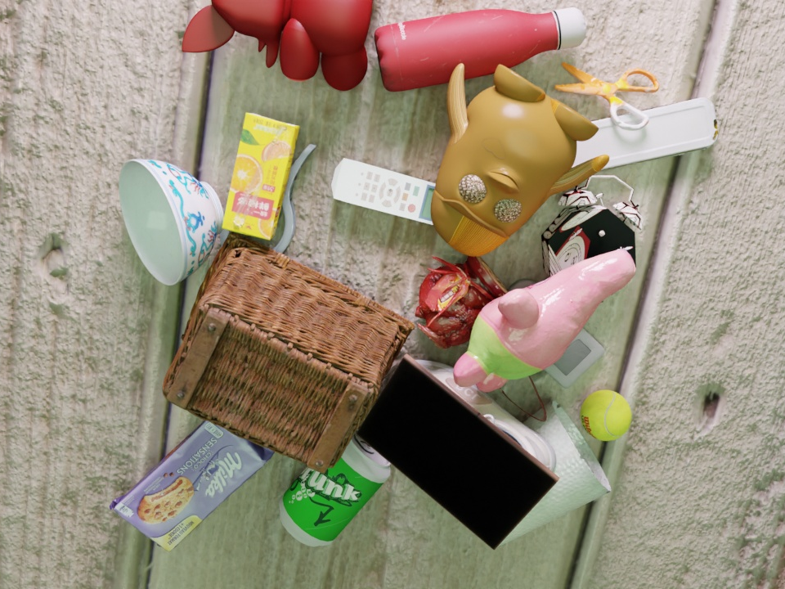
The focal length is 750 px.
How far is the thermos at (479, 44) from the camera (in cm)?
85.4
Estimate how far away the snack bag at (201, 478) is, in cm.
95.1
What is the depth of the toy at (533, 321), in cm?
85.1
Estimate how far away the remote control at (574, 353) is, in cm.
96.4
